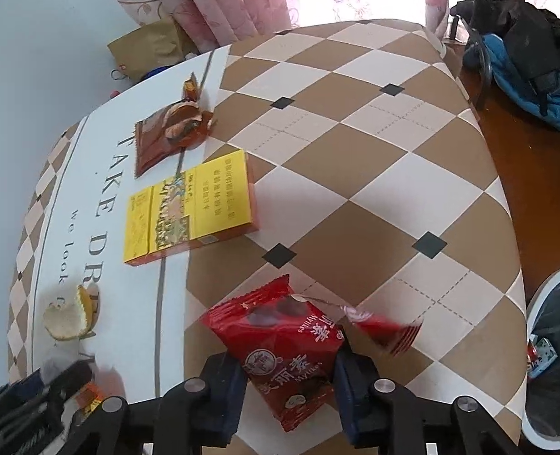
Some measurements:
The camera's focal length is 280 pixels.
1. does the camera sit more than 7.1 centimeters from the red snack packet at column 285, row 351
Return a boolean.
true
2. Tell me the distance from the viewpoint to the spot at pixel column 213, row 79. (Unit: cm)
23.9
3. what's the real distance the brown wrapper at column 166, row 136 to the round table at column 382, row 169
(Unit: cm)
16.1
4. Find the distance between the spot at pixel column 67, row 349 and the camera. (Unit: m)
0.183
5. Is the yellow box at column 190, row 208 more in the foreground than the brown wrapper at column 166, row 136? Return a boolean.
true
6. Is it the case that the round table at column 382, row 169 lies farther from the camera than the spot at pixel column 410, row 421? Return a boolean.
true
